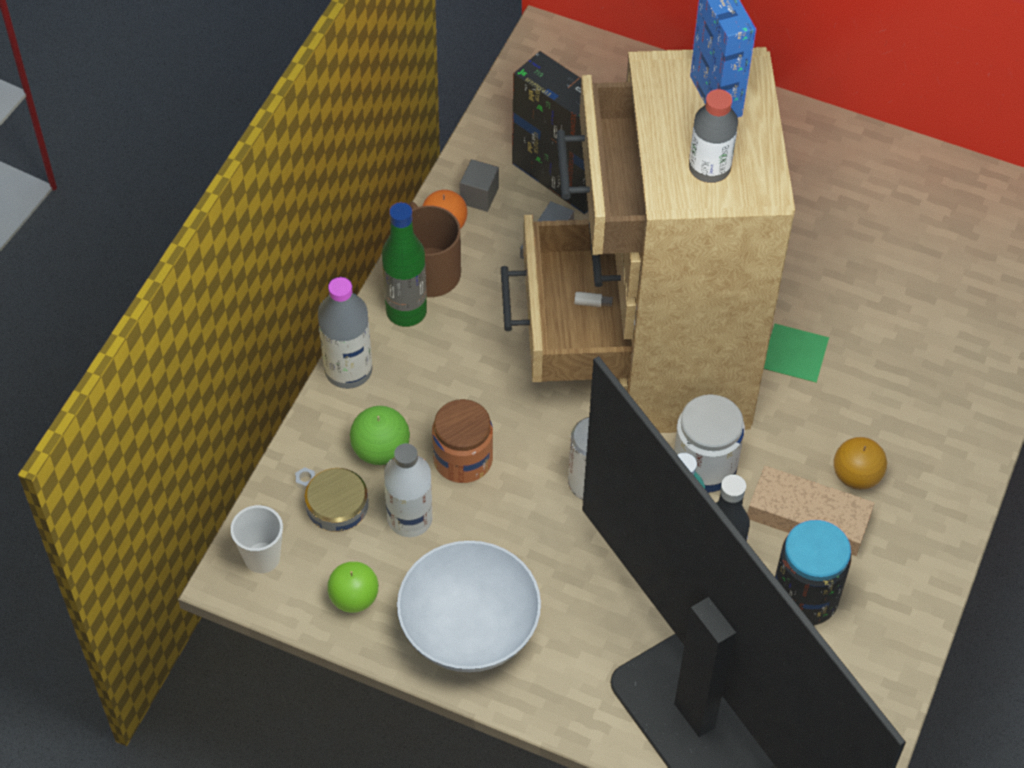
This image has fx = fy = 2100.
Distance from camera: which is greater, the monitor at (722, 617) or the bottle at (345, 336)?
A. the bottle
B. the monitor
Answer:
A
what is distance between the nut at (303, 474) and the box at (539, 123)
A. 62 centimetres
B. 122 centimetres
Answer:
A
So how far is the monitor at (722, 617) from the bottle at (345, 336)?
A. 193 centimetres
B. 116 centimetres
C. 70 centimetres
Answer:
C
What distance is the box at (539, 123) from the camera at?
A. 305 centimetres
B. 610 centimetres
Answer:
A
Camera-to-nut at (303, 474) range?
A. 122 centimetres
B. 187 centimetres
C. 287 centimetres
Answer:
C
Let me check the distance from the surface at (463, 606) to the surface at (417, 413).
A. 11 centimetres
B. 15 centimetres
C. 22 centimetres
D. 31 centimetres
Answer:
D
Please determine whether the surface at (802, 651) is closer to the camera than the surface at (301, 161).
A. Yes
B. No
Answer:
A
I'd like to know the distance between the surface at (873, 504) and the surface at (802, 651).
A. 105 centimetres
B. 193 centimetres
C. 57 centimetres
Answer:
C
